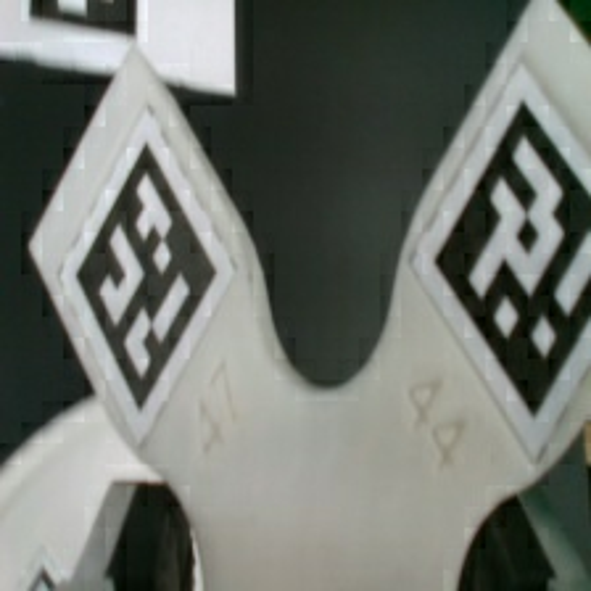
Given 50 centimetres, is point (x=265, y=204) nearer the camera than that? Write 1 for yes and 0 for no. 1
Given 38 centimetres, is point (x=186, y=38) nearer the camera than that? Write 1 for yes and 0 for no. 1
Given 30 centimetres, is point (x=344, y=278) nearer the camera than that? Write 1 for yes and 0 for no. 1
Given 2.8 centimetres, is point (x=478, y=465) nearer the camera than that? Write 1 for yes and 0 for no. 0
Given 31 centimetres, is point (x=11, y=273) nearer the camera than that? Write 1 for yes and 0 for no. 1
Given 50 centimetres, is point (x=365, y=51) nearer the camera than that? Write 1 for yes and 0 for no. 1
